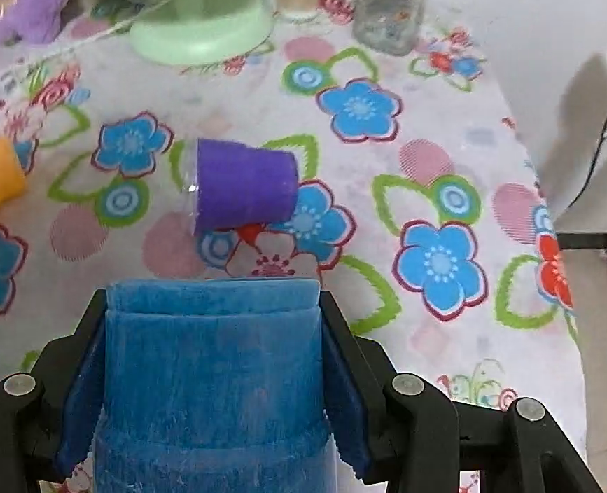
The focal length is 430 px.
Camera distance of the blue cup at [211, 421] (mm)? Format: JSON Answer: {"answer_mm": 82}
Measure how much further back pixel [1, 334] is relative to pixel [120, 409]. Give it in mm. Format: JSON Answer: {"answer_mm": 182}
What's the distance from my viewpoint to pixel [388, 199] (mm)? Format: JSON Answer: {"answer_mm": 355}
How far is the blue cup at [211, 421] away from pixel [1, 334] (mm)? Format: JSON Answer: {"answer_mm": 281}
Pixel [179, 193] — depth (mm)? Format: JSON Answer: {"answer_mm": 343}
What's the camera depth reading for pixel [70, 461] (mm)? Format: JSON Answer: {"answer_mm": 66}
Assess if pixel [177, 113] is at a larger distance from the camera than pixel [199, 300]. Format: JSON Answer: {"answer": true}
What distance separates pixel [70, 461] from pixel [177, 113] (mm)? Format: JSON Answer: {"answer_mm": 374}
